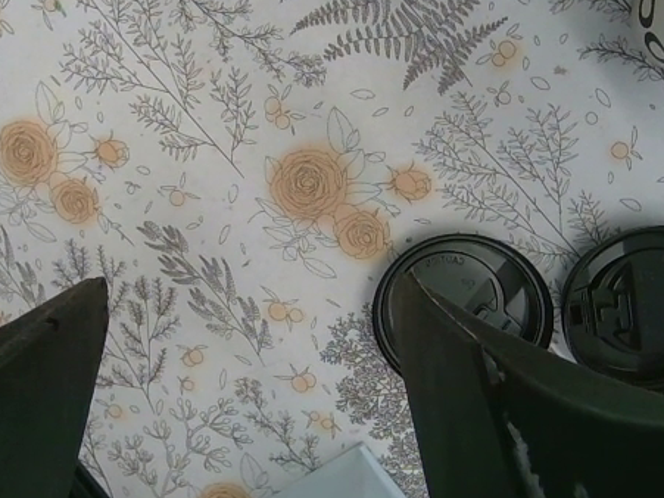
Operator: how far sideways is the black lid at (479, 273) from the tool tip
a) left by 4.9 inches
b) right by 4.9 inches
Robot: b) right by 4.9 inches
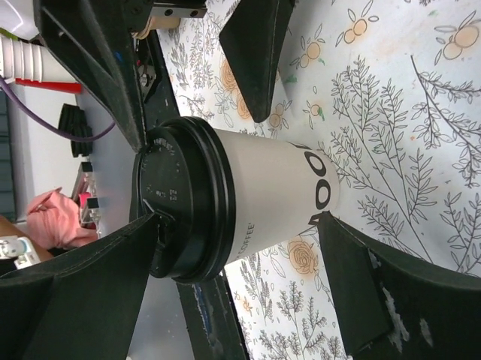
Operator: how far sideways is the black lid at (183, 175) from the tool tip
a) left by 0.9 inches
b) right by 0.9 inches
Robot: a) left by 0.9 inches
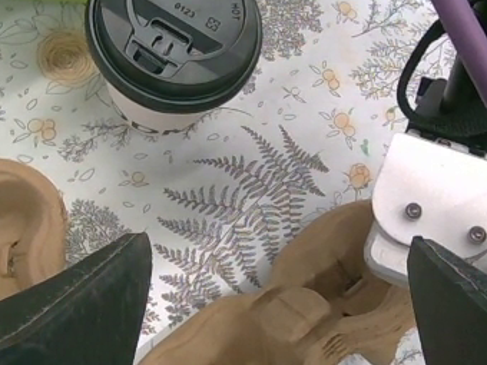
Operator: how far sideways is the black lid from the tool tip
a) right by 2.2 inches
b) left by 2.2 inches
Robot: b) left by 2.2 inches
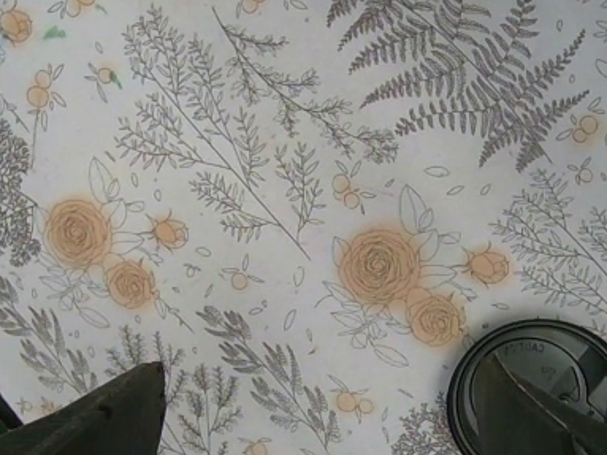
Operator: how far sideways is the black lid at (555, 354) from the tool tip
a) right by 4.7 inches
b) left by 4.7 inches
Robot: a) right by 4.7 inches
